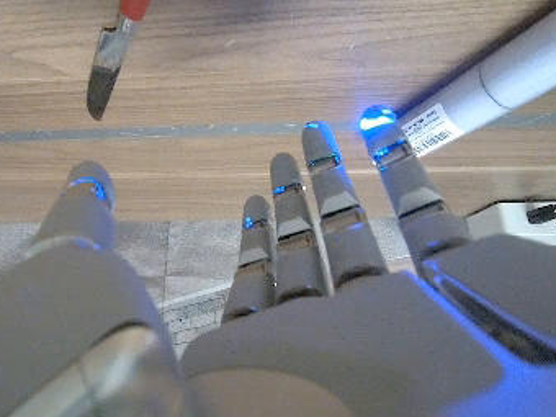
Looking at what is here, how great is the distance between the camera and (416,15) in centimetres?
24.3

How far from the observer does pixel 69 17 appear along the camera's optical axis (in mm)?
198

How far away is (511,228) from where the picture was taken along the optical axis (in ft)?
1.909

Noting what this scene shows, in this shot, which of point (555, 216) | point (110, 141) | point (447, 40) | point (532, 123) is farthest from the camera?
point (555, 216)

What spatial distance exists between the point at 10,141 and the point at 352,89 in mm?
317

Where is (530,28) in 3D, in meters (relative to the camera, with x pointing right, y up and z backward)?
(0.148, 0.101, -0.259)

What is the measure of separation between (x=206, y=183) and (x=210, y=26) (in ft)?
0.784

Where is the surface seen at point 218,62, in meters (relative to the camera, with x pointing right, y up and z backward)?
(-0.044, 0.095, -0.254)

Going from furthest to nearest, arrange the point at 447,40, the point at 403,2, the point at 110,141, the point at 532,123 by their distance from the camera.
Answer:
1. the point at 532,123
2. the point at 110,141
3. the point at 447,40
4. the point at 403,2

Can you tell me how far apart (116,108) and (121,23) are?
0.098 m

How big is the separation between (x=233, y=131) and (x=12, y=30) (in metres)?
0.191

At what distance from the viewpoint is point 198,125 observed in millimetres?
323

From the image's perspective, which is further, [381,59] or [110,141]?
[110,141]

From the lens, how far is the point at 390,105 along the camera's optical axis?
13.08 inches

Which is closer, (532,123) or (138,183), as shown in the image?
(532,123)

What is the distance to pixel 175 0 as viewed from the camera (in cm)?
20.2

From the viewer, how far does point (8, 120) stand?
0.278 meters

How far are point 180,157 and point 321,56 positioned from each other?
0.182m

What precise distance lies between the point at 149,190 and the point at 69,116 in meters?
0.172

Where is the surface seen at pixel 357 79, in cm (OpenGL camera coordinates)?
(5.6, 9.0, -29.2)

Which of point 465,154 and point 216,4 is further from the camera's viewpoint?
point 465,154

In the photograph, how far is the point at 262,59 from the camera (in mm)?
257

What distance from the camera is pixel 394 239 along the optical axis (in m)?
0.660
